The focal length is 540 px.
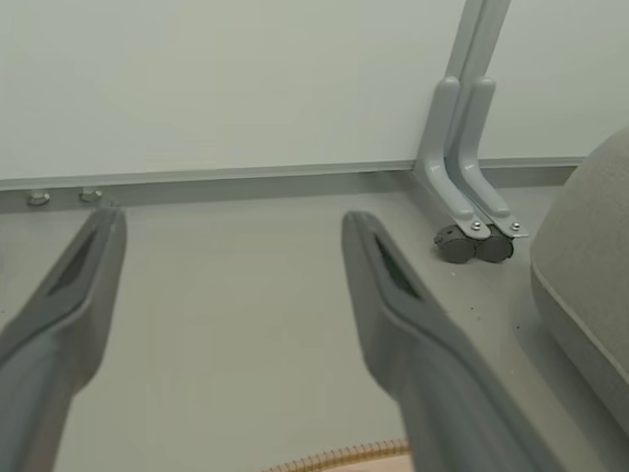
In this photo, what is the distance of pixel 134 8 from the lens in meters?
0.68

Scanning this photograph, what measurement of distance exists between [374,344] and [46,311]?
0.06 m

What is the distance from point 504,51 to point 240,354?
25.11 inches

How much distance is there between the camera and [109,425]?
1.959 ft

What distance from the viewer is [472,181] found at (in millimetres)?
976

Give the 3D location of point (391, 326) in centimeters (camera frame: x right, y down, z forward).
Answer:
(1.2, 1.4, 9.1)

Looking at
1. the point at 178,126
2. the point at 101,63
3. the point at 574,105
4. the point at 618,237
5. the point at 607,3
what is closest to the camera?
the point at 618,237

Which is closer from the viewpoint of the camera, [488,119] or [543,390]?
[543,390]

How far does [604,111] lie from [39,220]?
1.02 meters

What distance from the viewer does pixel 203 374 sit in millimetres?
672

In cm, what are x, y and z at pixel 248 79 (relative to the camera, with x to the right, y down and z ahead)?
(-9.9, -23.8, 80.4)

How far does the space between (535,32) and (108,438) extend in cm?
86.2

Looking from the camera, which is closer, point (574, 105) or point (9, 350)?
point (9, 350)

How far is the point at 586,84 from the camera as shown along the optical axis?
39.82 inches

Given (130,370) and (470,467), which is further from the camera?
(130,370)

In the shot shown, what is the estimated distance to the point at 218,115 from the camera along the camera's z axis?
32.44 inches

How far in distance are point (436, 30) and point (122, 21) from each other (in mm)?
475

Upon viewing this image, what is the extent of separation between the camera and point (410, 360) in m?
0.09

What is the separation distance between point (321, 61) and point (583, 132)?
54.6cm

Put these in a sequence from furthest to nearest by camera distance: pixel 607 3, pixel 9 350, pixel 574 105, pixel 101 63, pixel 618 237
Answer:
pixel 574 105 → pixel 607 3 → pixel 101 63 → pixel 618 237 → pixel 9 350

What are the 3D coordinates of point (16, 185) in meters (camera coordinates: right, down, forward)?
(-0.466, -0.078, 0.785)

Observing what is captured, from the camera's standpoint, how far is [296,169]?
0.94m

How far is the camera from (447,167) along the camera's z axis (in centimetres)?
100.8
